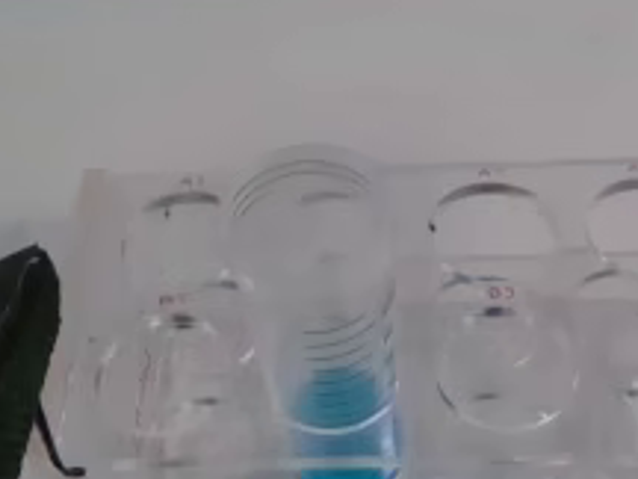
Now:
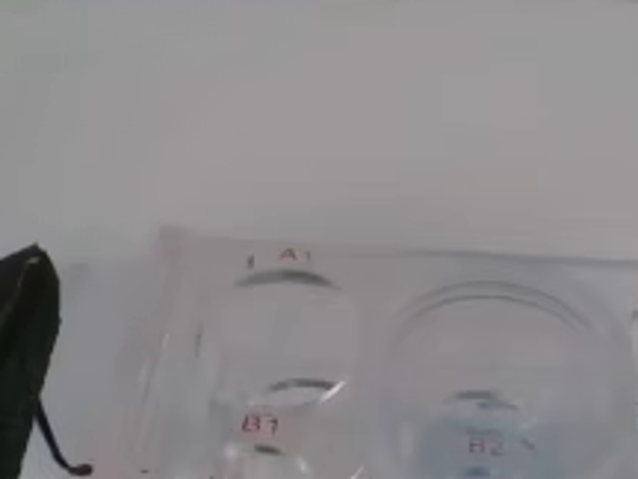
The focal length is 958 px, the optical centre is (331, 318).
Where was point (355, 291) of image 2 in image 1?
[236, 202]
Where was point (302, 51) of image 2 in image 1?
[196, 34]
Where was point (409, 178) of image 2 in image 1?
[291, 131]
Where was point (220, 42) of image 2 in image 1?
[125, 31]
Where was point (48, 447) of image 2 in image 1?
hidden
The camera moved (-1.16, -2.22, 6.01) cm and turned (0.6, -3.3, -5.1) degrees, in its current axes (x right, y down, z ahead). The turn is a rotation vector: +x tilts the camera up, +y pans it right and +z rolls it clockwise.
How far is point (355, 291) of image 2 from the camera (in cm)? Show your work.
Match in image 1: (236, 202)
Lens distortion: small
Without the rotation = (236, 202) rotated by (-0.6, 3.3, 5.1) degrees = (302, 207)
Shift in y = 207 − 291 = -84 px
Pixels from centre = 207 − 318 = -111 px
Depth = (focal length × move down − pixels from centre × move ahead) ÷ shift = (958 × (-2.22) − (-111) × 6.01) ÷ (-84) = (-2126.76 − (-667.11)) ÷ (-84) = -1459.65 ÷ (-84) = 17.4 cm
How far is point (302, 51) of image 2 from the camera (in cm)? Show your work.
Match in image 1: (196, 34)
Lens distortion: small
Without the rotation = (196, 34) rotated by (-0.6, 3.3, 5.1) degrees = (277, 38)
Shift in x = 277 − 302 = -25 px
Pixels from centre = 277 − 331 = -54 px
Depth = (focal length × move right − pixels from centre × move ahead) ÷ shift = (958 × (-1.16) − (-54) × 6.01) ÷ (-25) = (-1111.28 − (-324.54)) ÷ (-25) = -786.74 ÷ (-25) = 31.5 cm
